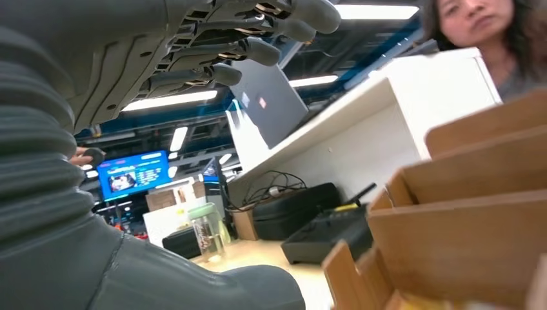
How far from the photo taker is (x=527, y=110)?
0.139m
